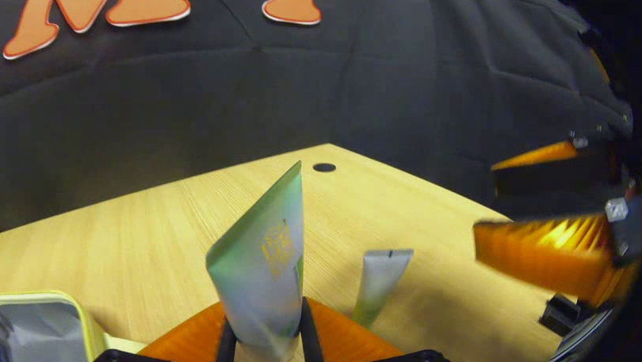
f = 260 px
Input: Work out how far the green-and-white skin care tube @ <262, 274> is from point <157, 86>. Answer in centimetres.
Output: 49.7
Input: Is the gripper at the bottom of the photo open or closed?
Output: The gripper looks closed on a tube.
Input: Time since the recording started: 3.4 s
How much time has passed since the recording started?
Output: 3.4 seconds
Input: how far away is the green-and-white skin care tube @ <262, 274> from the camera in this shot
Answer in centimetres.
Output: 8.3
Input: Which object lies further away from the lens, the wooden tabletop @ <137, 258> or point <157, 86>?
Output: point <157, 86>
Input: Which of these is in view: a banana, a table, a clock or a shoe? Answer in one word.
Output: Table
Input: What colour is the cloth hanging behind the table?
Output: Black or dark grey
